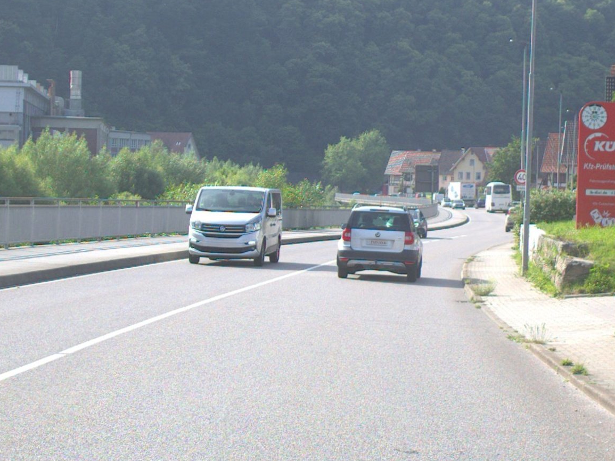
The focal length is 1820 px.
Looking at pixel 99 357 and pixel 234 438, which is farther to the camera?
pixel 99 357

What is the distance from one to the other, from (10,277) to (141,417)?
17568mm

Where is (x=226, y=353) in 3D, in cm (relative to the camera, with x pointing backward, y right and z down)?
(-1776, -80, 119)

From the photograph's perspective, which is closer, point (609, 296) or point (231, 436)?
point (231, 436)

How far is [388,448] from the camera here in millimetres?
11223

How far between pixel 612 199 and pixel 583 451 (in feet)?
104

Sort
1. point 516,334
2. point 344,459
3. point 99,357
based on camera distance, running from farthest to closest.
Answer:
point 516,334 > point 99,357 > point 344,459

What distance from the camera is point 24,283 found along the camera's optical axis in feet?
93.6

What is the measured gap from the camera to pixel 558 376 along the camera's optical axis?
16.8 m

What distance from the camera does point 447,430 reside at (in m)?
12.4

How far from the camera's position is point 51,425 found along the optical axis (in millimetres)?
11751

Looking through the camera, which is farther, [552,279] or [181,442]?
[552,279]

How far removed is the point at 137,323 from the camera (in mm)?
20902

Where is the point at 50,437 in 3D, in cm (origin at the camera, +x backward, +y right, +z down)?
(-1123, -159, 127)

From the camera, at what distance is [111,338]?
18.7m

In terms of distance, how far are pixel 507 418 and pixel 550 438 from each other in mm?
1053

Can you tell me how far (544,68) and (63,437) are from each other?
31.7 meters

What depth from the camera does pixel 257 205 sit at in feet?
149

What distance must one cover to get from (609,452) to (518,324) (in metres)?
12.7

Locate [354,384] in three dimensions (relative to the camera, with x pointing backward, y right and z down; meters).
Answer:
(-15.26, 0.39, 1.28)

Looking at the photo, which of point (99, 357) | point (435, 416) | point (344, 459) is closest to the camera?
point (344, 459)

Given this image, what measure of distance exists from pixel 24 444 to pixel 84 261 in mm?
25124

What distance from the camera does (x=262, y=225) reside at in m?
45.1
